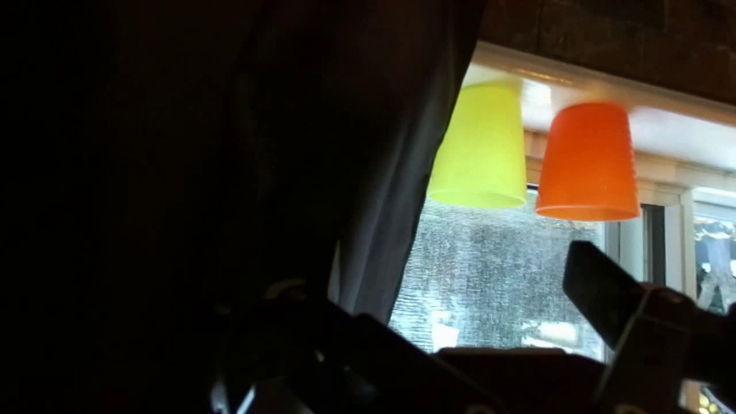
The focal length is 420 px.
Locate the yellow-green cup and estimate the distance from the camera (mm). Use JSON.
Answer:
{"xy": [480, 146], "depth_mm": 313}

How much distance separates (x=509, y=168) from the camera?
315 mm

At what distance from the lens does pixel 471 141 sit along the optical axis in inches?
12.37

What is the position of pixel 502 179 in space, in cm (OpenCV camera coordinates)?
(9.7, -2.1, 31.0)

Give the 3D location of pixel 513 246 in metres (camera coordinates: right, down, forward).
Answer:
(0.163, 0.044, 0.483)

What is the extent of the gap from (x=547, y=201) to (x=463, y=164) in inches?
3.00

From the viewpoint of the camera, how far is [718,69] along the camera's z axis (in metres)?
0.377

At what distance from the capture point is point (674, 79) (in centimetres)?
36.2

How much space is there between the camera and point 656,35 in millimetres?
364

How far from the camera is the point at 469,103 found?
32.0cm

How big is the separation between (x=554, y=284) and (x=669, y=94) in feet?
0.786

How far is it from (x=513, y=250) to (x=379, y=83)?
364mm

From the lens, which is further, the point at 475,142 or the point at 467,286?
the point at 467,286

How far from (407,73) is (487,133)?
15.9 cm

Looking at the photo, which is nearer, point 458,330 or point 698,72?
point 698,72

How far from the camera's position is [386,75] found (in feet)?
0.559

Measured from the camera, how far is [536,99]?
1.080 ft

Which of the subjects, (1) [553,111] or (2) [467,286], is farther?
(2) [467,286]

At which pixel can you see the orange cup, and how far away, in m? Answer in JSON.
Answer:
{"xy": [589, 163], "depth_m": 0.318}
